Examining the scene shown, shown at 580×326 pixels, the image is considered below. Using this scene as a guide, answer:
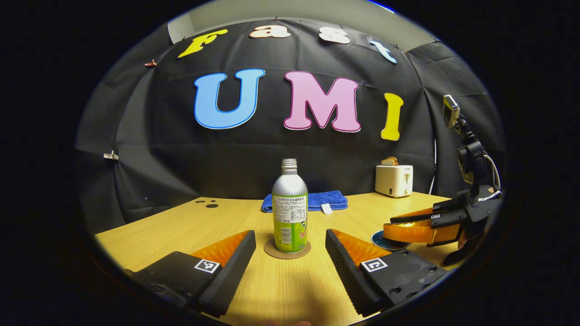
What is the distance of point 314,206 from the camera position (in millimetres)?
477

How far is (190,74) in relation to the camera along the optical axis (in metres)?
0.499

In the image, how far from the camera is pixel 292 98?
22.56 inches

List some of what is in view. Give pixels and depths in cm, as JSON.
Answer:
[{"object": "dark teacup", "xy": [388, 243], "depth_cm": 19.7}, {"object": "green label", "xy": [290, 213], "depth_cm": 21.9}, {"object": "round brown coaster", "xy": [278, 254], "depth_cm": 21.7}]

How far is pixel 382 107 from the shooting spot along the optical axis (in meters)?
0.608

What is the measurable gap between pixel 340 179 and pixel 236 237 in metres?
0.637

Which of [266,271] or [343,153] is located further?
[343,153]

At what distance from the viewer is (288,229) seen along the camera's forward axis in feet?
0.714

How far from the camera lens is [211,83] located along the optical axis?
521mm

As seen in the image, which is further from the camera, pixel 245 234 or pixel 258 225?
pixel 258 225

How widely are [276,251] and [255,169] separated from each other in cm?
46.6

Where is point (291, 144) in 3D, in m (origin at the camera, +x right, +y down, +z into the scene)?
(0.005, -0.107, 0.625)

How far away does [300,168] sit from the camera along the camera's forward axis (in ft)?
2.149

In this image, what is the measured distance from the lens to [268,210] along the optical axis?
0.477 metres

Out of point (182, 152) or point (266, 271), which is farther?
point (182, 152)

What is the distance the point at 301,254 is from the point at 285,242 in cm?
4.2

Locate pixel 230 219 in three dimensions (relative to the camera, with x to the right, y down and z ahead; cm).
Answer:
(-18.6, 18.8, 39.3)

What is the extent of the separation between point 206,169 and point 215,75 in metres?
0.540
